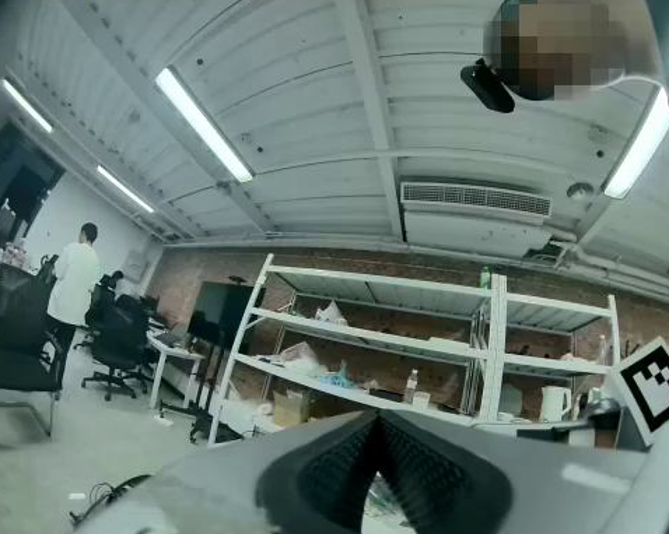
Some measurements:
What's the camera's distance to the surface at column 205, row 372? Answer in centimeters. 209.1 centimeters.
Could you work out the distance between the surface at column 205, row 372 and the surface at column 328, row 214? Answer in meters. 2.359 meters.
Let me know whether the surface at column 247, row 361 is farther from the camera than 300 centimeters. No.
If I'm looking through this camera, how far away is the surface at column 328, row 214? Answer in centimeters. 261.9 centimeters.
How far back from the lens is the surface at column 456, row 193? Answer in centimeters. 145.9 centimeters.
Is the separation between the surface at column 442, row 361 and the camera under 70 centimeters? No.
